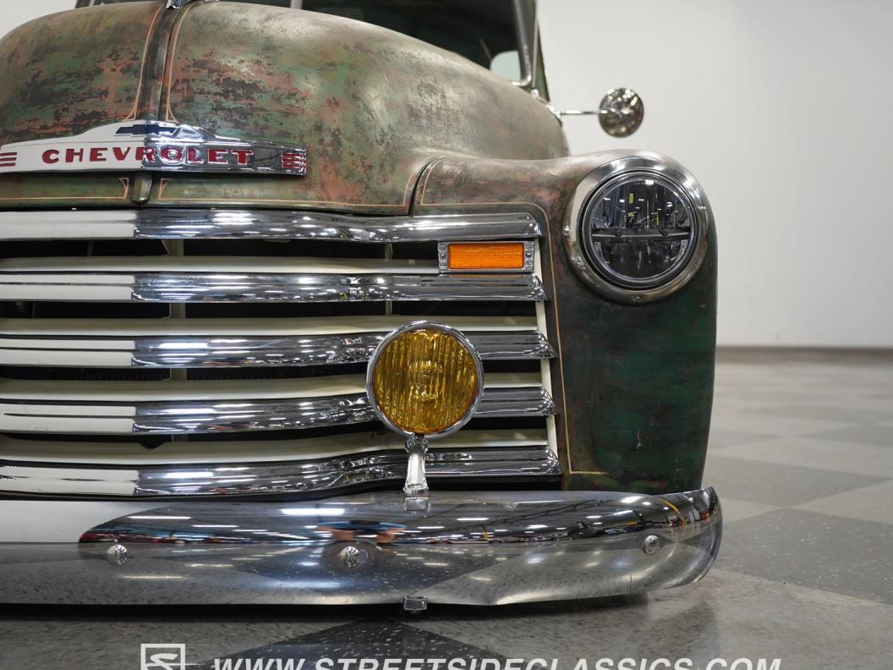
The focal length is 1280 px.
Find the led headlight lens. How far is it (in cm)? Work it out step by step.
Position in the image: (638, 230)
Opposite edges: (597, 271), (680, 189)
Span in pixels = √((680 - 597)² + (271 - 189)²) = 117 px
Real span ≈ 17.0 cm
Depth = focal length × real span / span in pixels = 1280 × 17.0 / 117 = 186.0 cm
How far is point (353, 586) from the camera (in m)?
1.69
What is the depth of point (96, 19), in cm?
200.6
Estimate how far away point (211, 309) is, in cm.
185.5
